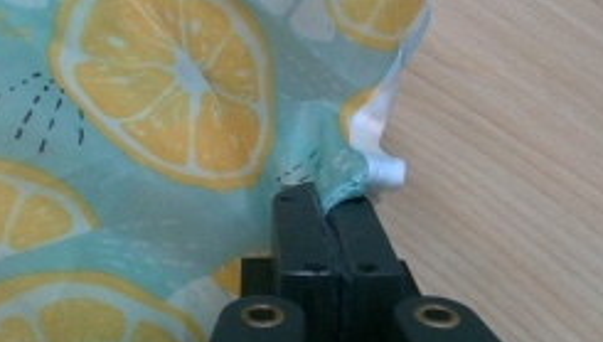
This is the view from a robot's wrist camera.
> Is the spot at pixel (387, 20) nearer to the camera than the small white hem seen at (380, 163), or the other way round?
the small white hem seen at (380, 163)
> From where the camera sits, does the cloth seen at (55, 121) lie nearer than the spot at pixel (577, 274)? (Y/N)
Y
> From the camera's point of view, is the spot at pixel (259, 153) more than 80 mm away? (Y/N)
Y
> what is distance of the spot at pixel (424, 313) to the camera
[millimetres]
about 72 mm
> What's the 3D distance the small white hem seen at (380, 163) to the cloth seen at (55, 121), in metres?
about 0.084 m
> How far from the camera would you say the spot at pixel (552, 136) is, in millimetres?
about 198 mm
